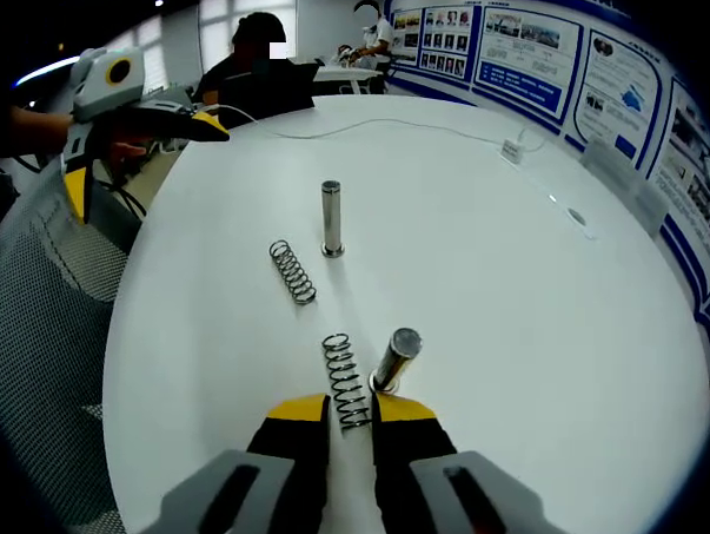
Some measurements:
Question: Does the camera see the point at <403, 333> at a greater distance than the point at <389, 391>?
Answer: No.

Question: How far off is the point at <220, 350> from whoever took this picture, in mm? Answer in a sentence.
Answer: The estimated depth of the point at <220, 350> from the camera is 131mm.

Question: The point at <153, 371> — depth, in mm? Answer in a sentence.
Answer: Looking through the camera, the point at <153, 371> is about 114mm away.

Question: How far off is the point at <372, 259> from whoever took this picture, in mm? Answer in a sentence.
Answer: Measured from the camera, the point at <372, 259> is 185mm away.

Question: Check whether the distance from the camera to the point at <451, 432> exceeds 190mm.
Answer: No.

